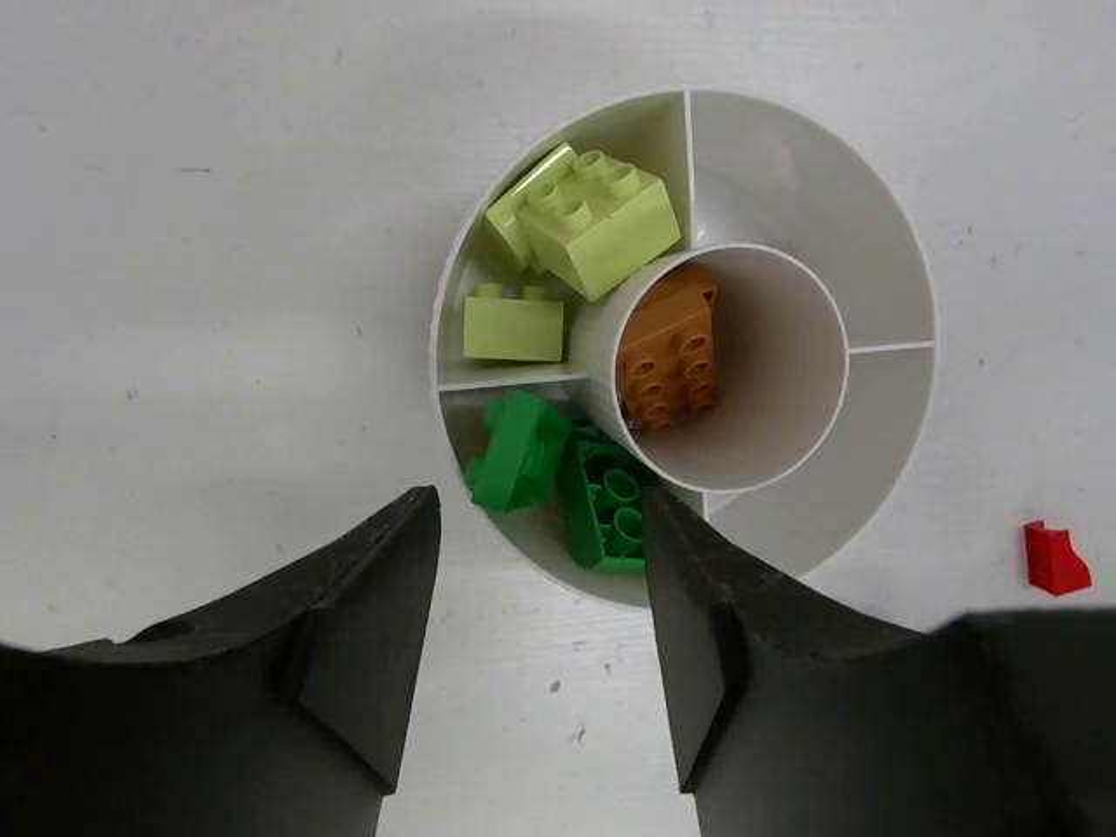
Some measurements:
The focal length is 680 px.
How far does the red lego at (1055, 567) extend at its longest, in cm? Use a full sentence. In the real world, the longest dimension of the red lego at (1055, 567) is about 3.1 cm.
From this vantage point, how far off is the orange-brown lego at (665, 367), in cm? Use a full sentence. Along the camera's viewing axis, the orange-brown lego at (665, 367) is 20.5 cm out.
